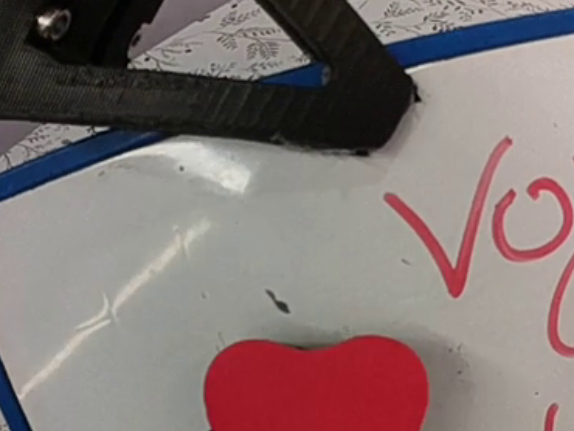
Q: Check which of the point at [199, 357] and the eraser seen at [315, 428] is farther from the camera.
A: The point at [199, 357] is the more distant one.
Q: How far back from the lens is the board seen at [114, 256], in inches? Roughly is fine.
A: Depth: 4 inches.
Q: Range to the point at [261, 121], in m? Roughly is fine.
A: The camera is 0.09 meters from the point at [261, 121].
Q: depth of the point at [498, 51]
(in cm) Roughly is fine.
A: About 10 centimeters.
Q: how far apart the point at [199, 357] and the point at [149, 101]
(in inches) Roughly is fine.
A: ~2 inches
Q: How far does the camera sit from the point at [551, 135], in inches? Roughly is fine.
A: It's about 4 inches away.
